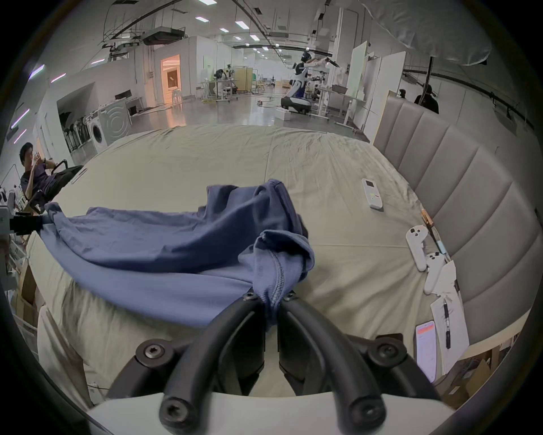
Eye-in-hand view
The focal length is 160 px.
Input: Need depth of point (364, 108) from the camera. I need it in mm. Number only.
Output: 2503
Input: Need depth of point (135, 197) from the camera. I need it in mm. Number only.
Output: 367
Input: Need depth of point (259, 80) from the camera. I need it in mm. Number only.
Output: 4651
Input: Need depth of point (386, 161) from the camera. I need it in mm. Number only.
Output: 652
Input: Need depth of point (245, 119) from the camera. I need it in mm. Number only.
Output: 2702
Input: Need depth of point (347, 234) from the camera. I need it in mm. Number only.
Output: 342
